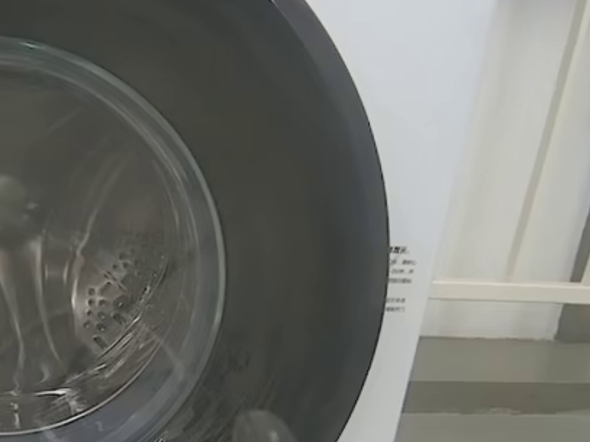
The picture puts the surface at (x=229, y=338) at a depth of 52 centimetres.
The distance of the surface at (x=397, y=247) from the surface at (x=383, y=355) is about 8 centimetres.
In camera coordinates, the surface at (x=397, y=247) has a depth of 51 centimetres.
